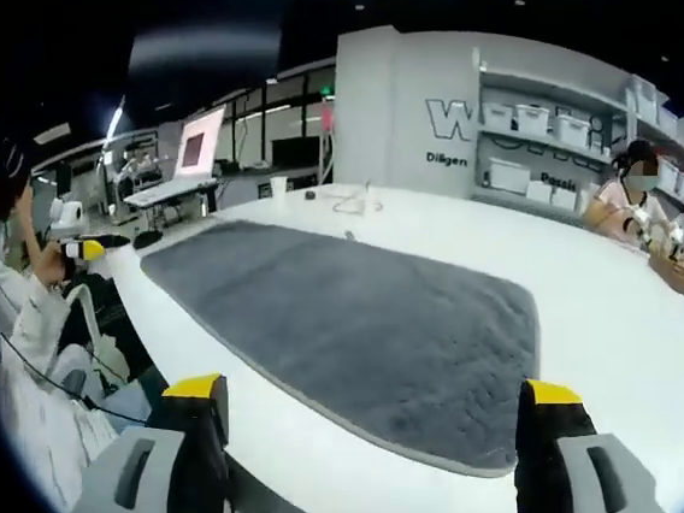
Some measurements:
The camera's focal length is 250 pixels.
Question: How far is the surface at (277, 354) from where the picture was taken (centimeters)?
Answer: ~24.0 cm.

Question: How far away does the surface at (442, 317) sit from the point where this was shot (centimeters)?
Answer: ~29.0 cm.

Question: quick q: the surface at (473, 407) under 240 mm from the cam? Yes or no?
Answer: Yes.

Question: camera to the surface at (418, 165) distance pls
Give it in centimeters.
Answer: ~262.3 cm.

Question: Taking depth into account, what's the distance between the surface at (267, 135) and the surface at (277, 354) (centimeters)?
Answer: ~445.3 cm.

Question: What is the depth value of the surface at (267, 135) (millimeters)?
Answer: ~3920 mm.

